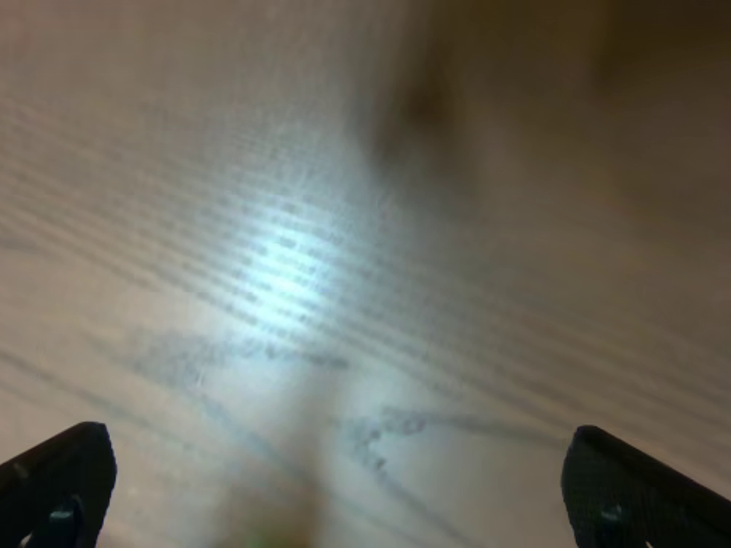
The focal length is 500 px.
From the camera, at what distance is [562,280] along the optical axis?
0.596 ft

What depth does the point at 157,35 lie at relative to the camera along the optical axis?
16.9 centimetres

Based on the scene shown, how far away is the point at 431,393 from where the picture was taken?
0.672 ft

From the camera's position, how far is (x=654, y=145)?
0.533ft

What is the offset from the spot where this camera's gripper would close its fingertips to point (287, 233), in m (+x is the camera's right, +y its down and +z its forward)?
(-0.023, -0.049, 0.094)

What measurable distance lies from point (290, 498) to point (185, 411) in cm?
6.6

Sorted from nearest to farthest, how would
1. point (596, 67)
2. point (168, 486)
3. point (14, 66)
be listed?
point (596, 67)
point (14, 66)
point (168, 486)

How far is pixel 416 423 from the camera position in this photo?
211mm

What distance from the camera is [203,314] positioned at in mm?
207

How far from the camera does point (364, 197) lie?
0.591 feet

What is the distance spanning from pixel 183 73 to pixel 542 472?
8.34 inches

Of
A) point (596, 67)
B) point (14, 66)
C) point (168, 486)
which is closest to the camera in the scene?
point (596, 67)

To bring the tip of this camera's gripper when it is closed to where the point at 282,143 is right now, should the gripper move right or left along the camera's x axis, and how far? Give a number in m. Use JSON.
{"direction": "left", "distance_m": 0.023}

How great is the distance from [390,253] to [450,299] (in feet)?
0.094

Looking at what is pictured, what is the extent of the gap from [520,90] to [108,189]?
0.518 feet

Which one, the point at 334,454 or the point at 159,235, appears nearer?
the point at 159,235

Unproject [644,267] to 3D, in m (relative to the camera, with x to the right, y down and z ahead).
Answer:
(0.096, -0.002, 0.176)

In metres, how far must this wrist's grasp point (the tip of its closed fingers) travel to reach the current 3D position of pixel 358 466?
0.139

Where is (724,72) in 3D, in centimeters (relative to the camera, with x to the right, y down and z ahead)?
(10.6, -6.0, 15.3)

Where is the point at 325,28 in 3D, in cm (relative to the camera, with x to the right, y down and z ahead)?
(-1.3, -8.1, 16.2)

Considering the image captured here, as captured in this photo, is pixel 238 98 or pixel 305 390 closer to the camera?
pixel 238 98

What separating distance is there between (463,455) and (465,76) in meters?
0.151

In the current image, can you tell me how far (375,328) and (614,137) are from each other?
4.17 inches

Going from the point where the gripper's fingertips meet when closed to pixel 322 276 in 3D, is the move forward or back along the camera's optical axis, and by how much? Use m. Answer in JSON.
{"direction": "forward", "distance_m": 0.098}

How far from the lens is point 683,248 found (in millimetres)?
172

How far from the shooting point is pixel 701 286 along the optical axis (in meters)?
0.176

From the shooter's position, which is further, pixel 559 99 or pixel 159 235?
pixel 159 235
